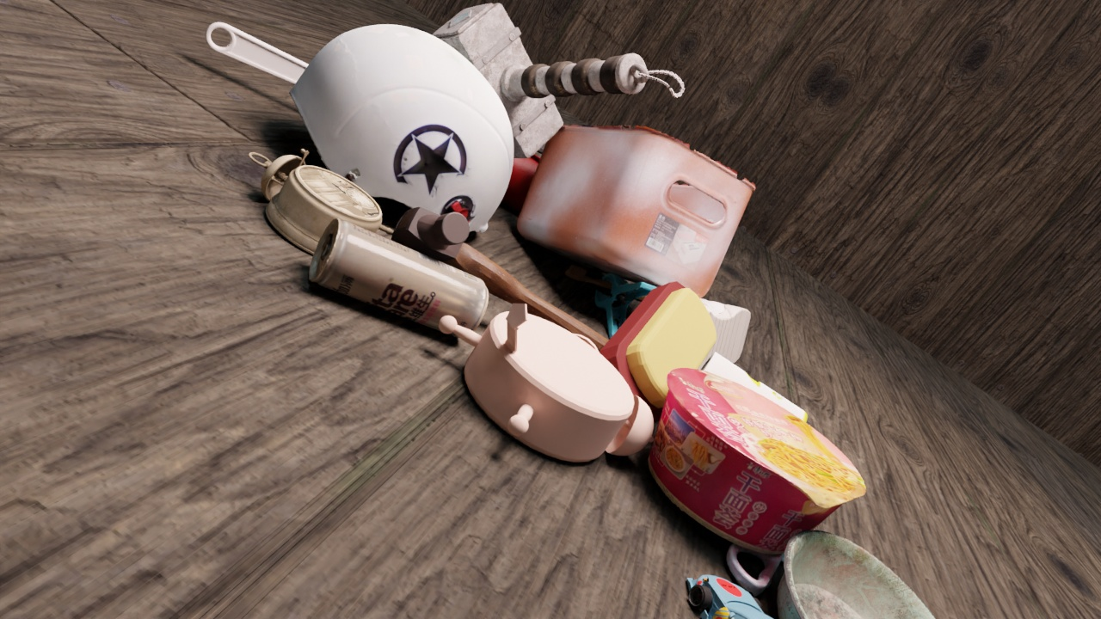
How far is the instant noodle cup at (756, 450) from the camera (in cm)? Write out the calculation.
Edge pixels: (669, 373), (860, 497)
Real size parallel to the image plane ≈ 18.9 cm
Size in pixels = √((860 − 669)² + (497 − 373)²) = 228 px
Focal length ≈ 790 px
Depth = focal length × real size ÷ size in pixels = 790 × 18.9 ÷ 228 = 65.5 cm
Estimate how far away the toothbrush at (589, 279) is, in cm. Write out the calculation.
Edge pixels: (564, 272), (644, 295)
Real size parallel to the image plane ≈ 11.2 cm
Size in pixels = √((644 − 564)² + (295 − 272)²) = 83 px
Depth = focal length × real size ÷ size in pixels = 790 × 11.2 ÷ 83 = 106.6 cm
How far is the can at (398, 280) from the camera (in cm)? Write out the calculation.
Edge pixels: (316, 247), (484, 315)
Real size parallel to the image plane ≈ 14.4 cm
Size in pixels = √((484 − 316)² + (315 − 247)²) = 181 px
Depth = focal length × real size ÷ size in pixels = 790 × 14.4 ÷ 181 = 62.9 cm
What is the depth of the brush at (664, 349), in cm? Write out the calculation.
Edge pixels: (700, 298), (624, 377)
Real size parallel to the image plane ≈ 10.5 cm
Size in pixels = √((700 − 624)² + (377 − 298)²) = 110 px
Depth = focal length × real size ÷ size in pixels = 790 × 10.5 ÷ 110 = 75.4 cm
